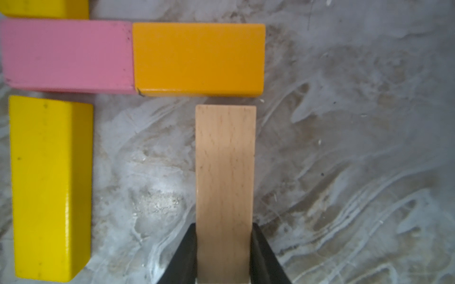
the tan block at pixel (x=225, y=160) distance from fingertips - 4.6 centimeters
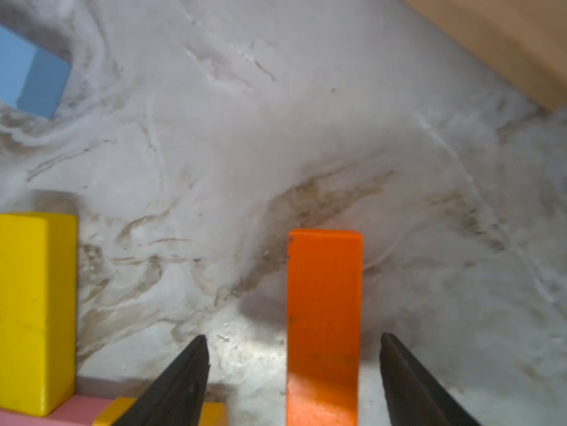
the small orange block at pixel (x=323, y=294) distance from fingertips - 2.3 centimeters
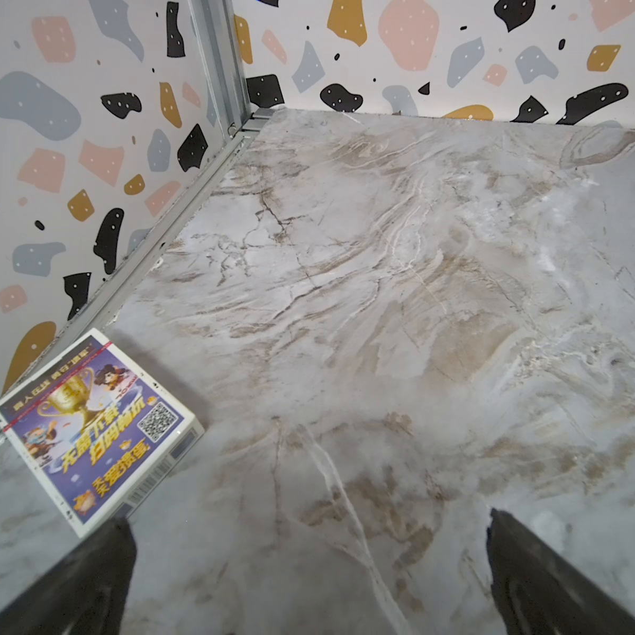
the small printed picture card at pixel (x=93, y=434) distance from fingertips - 12.3 centimeters
